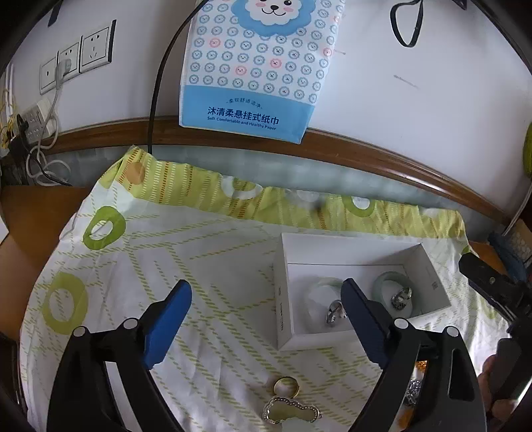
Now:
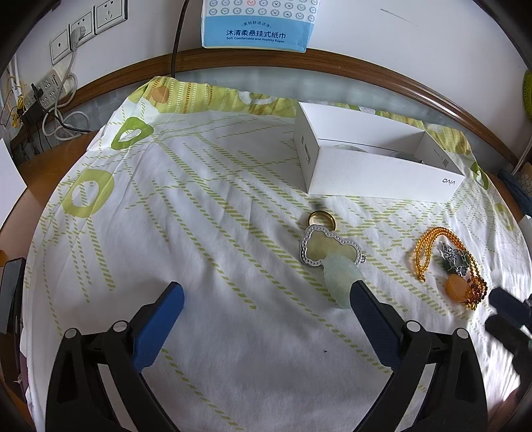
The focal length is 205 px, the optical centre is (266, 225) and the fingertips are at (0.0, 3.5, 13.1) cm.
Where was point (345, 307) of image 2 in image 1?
out of view
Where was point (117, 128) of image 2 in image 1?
[88, 220]
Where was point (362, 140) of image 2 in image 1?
[348, 263]
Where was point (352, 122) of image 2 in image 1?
[339, 250]
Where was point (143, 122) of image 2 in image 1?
[116, 210]
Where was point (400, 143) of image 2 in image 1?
[390, 258]
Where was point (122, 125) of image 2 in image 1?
[93, 217]
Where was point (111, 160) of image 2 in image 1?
[83, 264]
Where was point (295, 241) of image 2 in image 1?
[259, 403]
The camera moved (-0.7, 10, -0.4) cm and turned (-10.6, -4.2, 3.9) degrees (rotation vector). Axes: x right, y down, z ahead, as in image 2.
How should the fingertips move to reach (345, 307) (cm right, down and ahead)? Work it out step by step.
In image 1: out of view, so can't triangulate
Depth ≈ 11.0 cm
Right of the camera ≈ 4.8 cm
Down from the camera ≈ 5.0 cm
Offset = (right, down, depth) − fingertips = (4.8, 5.0, 11.0) − (0.0, 3.5, 13.1) = (4.8, 1.5, -2.1) cm
Would closing now pinch that exact spot? maybe
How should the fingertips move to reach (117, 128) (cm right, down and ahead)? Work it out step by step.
In image 1: (88, 220)
Lens distortion: too large to triangulate
Depth ≈ 19.0 cm
Right of the camera ≈ -19.2 cm
Down from the camera ≈ -12.6 cm
Offset = (right, down, depth) − fingertips = (-19.2, -12.6, 19.0) − (0.0, 3.5, 13.1) = (-19.2, -16.1, 5.9) cm
Would closing now pinch that exact spot? no
